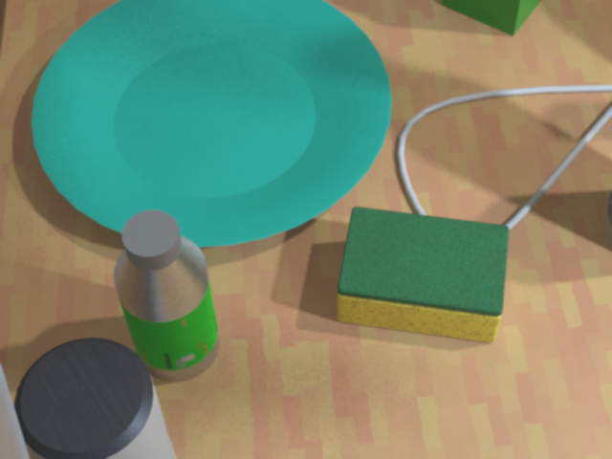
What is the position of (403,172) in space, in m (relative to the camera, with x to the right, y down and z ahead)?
(0.066, -0.039, 0.718)

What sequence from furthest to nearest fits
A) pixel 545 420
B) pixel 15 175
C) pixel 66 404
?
pixel 15 175, pixel 545 420, pixel 66 404

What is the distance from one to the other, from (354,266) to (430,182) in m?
0.12

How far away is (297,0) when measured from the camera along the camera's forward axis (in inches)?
31.28

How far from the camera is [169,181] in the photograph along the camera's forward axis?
71.8 centimetres

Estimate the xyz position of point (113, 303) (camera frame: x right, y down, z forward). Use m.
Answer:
(-0.122, 0.047, 0.668)

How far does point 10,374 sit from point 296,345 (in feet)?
0.57

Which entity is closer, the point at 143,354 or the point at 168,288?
the point at 168,288

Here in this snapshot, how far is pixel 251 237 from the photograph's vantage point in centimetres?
66.7

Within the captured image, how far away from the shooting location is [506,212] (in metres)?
0.70

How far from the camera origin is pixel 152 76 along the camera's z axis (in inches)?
30.52

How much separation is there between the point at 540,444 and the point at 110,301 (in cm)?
27.8

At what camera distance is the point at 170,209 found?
697 mm

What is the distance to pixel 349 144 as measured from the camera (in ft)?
2.36

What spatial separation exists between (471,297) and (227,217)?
17.2 cm

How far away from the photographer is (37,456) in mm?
488

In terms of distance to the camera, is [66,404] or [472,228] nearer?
[66,404]
